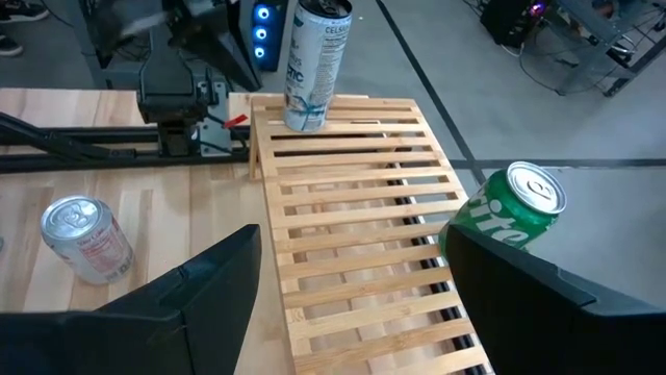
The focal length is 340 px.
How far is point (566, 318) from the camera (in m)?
0.060
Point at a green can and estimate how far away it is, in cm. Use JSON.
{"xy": [516, 204], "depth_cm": 27.8}
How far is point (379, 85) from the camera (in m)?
2.357
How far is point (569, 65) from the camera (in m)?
3.085
